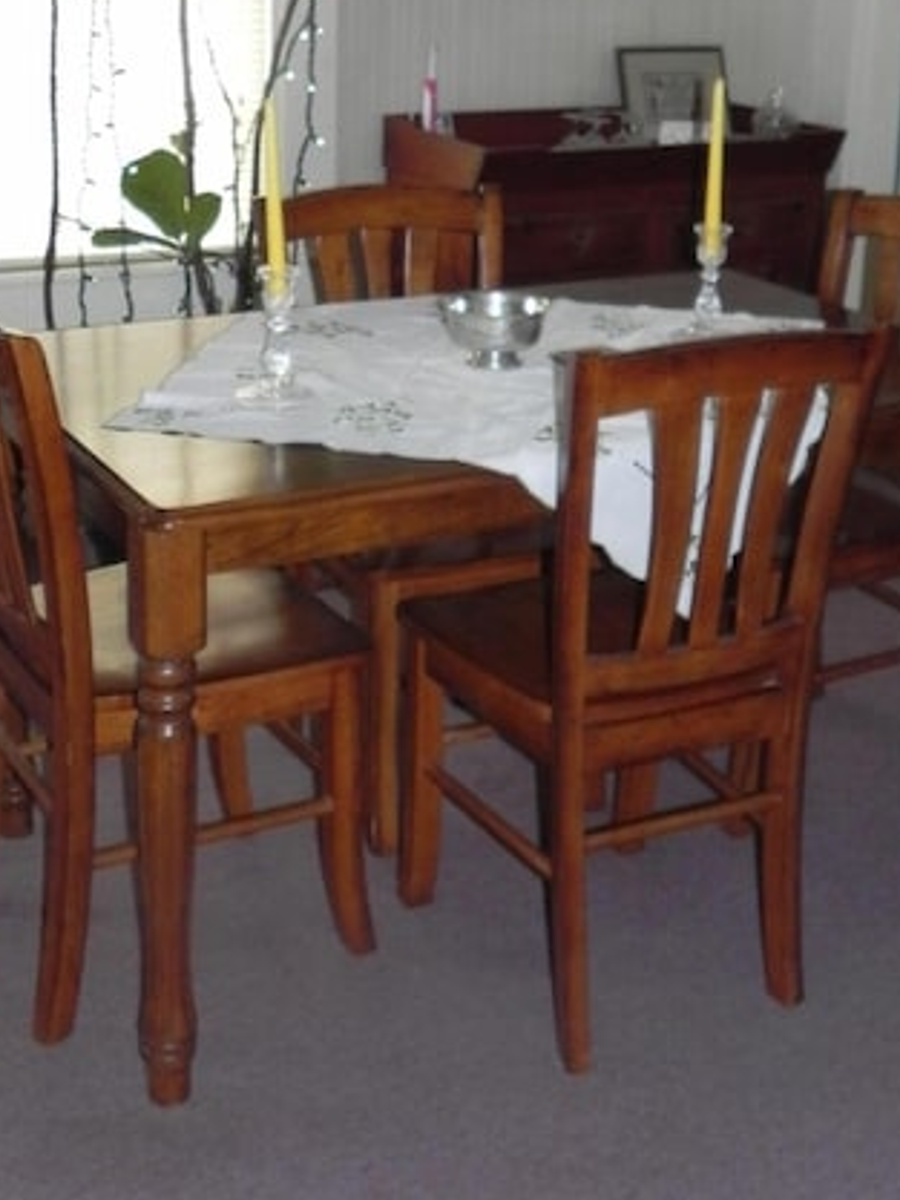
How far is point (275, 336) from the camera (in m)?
2.492
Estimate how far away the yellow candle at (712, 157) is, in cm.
268.8
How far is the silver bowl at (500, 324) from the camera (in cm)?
269.1
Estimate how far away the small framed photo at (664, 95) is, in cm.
452.7
